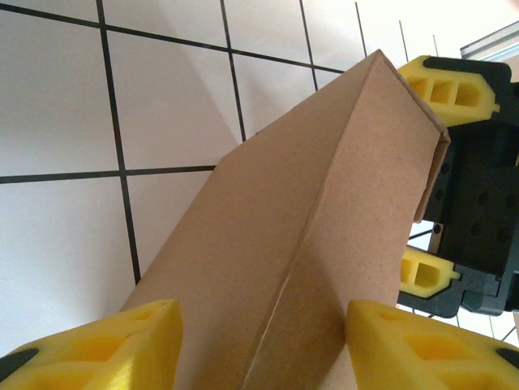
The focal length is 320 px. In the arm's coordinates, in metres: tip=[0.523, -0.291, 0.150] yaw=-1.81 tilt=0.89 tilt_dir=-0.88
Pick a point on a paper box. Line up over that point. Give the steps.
Paper box: pixel (308, 236)
Where the gripper would land: (262, 313)
Gap right in the image: about 0.005 m
Gap up in the image: about 0.022 m
Image right, in the arm's axes = (cos(yaw), sin(yaw)) = (cos(-1.81), sin(-1.81)) = (-0.237, -0.972)
Image up, in the arm's axes = (-sin(yaw), cos(yaw)) = (0.972, -0.237)
Move = gap right * image right + gap up * image up = 0.005 * (-0.237, -0.972) + 0.022 * (0.972, -0.237) = (0.020, -0.010) m
Target = tip + move = (0.523, -0.291) + (0.020, -0.010) = (0.543, -0.301) m
Length of the move = sqrt(0.020^2 + (-0.010)^2) = 0.022 m
Already lined up (within 0.02 m)? 0.022 >= 0.02, so no
